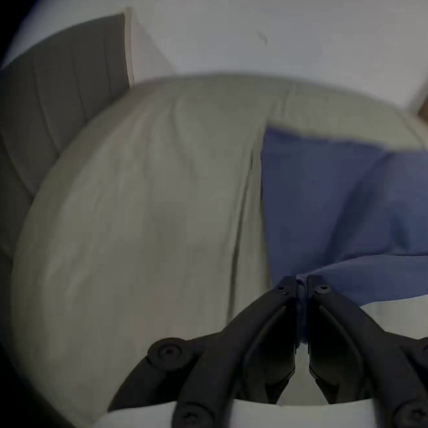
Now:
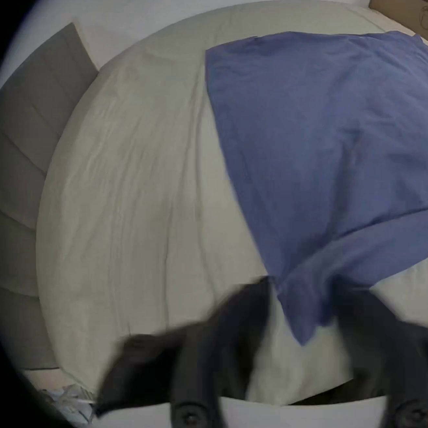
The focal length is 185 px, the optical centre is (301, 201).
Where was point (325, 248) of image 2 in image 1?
moved
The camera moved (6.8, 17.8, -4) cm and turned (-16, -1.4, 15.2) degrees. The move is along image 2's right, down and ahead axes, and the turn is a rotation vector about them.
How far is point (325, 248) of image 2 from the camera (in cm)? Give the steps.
In image 1: it moved, so can't triangulate
Estimated depth: about 14.0 cm
